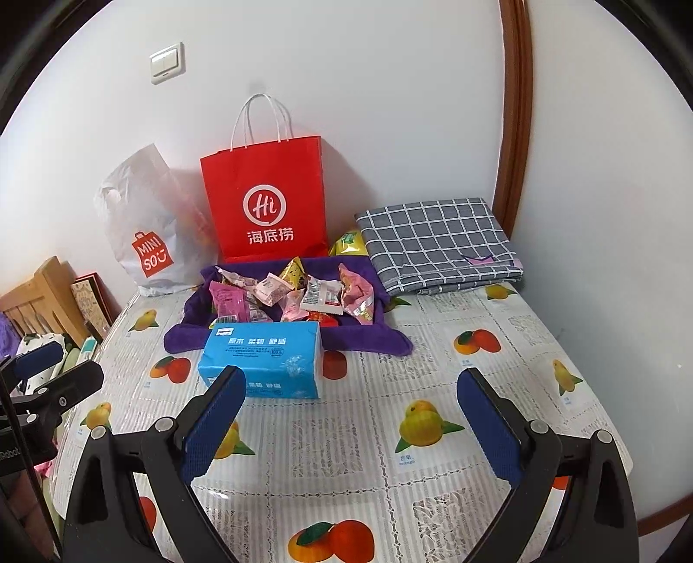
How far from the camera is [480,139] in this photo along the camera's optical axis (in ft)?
1.726

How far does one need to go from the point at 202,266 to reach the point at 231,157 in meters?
0.241

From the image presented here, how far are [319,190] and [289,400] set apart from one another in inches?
14.30

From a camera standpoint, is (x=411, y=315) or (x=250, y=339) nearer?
(x=250, y=339)

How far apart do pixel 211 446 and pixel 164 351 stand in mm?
414

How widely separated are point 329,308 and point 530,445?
37.3 centimetres

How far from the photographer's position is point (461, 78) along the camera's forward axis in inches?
16.80

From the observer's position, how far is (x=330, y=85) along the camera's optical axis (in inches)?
16.82

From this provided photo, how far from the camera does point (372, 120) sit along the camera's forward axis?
1.601 ft

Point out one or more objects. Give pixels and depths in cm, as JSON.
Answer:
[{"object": "white plastic bag", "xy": [143, 229], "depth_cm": 40.4}, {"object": "fruit-print table", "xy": [347, 455], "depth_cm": 25.6}, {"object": "red paper bag", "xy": [267, 204], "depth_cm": 46.6}, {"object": "folded checked cloth", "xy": [437, 242], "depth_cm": 55.3}, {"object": "purple cloth", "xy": [368, 338], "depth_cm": 37.2}, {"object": "blue tissue pack", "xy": [264, 359], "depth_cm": 29.8}]

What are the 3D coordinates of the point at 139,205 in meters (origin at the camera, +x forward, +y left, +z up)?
(0.365, 0.402, 0.169)

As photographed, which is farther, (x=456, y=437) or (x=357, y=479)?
(x=456, y=437)

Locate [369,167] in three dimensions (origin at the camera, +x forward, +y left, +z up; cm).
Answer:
(55.6, -4.0, 28.7)

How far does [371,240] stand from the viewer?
1.761 ft

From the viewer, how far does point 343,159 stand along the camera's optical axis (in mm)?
539

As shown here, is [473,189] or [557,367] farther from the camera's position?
[473,189]

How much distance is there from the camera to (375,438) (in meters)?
0.272

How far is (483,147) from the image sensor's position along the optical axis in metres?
0.539
